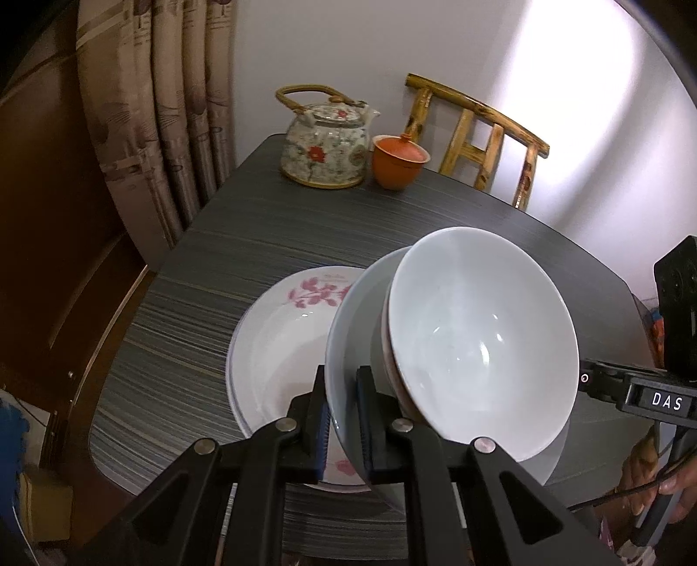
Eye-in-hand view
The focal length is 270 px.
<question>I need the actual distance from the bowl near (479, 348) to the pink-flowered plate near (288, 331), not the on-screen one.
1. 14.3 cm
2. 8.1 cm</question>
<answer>1.</answer>
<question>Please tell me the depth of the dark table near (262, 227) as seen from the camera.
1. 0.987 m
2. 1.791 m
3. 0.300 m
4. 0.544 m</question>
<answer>3.</answer>
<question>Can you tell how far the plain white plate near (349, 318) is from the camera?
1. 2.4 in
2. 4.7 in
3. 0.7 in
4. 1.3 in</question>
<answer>2.</answer>
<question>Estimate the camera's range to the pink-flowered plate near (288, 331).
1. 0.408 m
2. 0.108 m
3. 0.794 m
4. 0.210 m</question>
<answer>4.</answer>
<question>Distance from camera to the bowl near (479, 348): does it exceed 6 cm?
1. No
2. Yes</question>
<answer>2.</answer>
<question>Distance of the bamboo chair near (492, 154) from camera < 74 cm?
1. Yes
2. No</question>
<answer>1.</answer>
